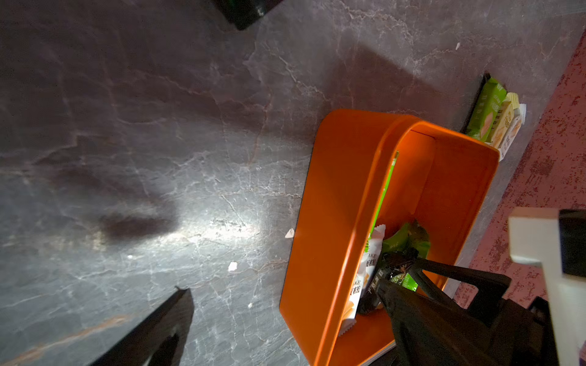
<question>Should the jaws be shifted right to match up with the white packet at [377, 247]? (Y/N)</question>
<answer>Y</answer>
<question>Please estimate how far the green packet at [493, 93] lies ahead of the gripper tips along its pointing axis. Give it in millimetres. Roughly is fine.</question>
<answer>Ignoring sideways offset, the green packet at [493, 93] is ahead of the fingertips along the gripper's axis by 211mm.</answer>
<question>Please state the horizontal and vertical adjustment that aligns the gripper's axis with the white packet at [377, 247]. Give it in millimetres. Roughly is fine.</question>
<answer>To center the white packet at [377, 247] on the tool axis, the gripper moves 89mm right and 65mm down.</answer>
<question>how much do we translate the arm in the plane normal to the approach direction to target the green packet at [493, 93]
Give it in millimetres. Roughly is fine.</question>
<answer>In the wrist camera view, aligning the jaws with the green packet at [493, 93] takes a move of 251mm right and 65mm up.</answer>
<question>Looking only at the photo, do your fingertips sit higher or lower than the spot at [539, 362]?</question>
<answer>The fingertips are higher in the photo.</answer>
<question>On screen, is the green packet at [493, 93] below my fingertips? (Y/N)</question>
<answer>N.</answer>
